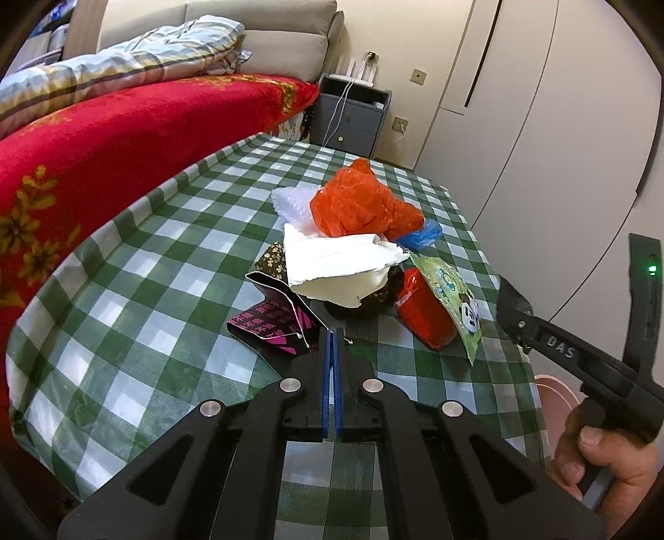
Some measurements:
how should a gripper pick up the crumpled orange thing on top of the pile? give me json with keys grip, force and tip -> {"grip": "pinch a raised fold near the top", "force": "light", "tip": "lift slowly straight up so it doesn't drag the other items along"}
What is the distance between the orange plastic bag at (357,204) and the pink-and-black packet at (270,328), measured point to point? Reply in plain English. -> Looks like 10.8 cm.
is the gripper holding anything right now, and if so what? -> nothing, it looks empty
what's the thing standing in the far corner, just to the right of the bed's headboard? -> it's a dark grey bedside cabinet with a white device and cables on top.
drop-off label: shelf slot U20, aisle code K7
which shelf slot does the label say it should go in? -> slot U20
